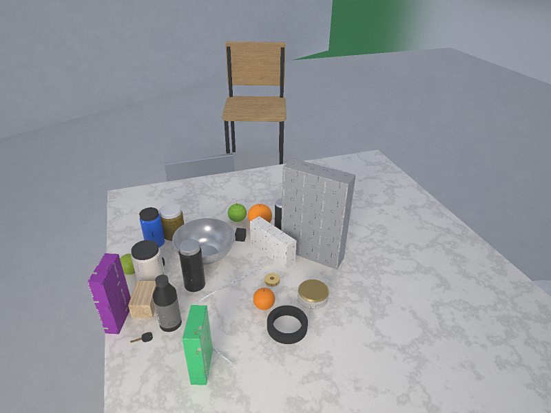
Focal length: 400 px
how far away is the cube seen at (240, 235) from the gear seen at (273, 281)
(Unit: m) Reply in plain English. Straight-line distance, the gear seen at (273, 281) to the cube seen at (240, 235): 0.22 m.
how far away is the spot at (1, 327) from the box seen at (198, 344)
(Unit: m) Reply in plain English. Straight-line distance, the box seen at (198, 344) to the spot at (1, 327): 1.51 m.
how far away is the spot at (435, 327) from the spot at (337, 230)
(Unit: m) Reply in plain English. Straight-line distance, the spot at (337, 230) to the spot at (435, 327): 0.36 m.
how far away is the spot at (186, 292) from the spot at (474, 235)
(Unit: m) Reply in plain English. Straight-line distance, the spot at (474, 235) to the spot at (186, 292): 0.96 m.
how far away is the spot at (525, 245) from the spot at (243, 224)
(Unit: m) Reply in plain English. Straight-line distance, the spot at (243, 224) to the spot at (525, 245): 1.85 m.
